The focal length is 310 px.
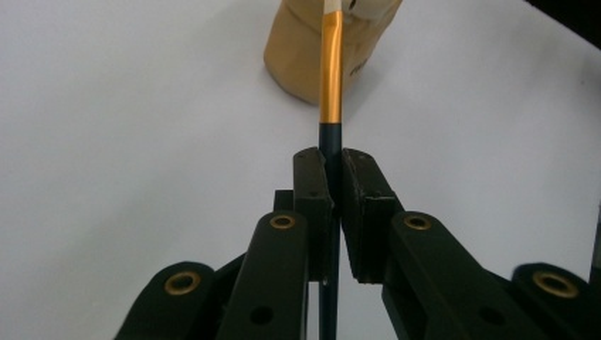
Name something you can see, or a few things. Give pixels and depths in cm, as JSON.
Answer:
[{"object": "pot", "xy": [298, 57], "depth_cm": 19.3}]

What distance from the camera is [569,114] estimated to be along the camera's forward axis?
291 millimetres

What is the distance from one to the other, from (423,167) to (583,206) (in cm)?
14.6

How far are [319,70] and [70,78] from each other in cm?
15.8

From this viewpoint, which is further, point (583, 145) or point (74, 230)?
point (583, 145)

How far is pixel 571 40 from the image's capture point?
1.101 ft

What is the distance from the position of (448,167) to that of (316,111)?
0.363 feet

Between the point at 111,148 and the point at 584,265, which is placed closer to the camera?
the point at 111,148

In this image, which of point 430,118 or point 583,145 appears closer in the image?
point 430,118

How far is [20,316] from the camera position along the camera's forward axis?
0.469ft

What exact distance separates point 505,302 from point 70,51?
0.847 feet

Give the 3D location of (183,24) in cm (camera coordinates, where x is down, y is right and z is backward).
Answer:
(-10.9, -8.8, -22.9)

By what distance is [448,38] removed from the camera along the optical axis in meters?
0.29

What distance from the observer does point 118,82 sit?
200 millimetres

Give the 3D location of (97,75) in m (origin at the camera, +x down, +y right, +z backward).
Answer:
(-0.061, -0.132, -0.198)

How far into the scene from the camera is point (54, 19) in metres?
0.21

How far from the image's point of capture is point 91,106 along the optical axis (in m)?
0.19

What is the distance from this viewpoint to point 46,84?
0.618 feet
